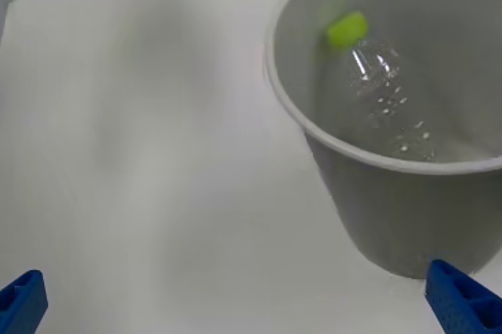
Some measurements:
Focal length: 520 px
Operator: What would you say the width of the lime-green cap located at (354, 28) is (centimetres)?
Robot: About 2.3 centimeters
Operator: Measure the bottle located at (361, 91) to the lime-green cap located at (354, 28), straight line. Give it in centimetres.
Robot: About 7.2 centimeters
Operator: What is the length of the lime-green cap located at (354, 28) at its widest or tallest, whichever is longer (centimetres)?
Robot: About 3.5 centimeters
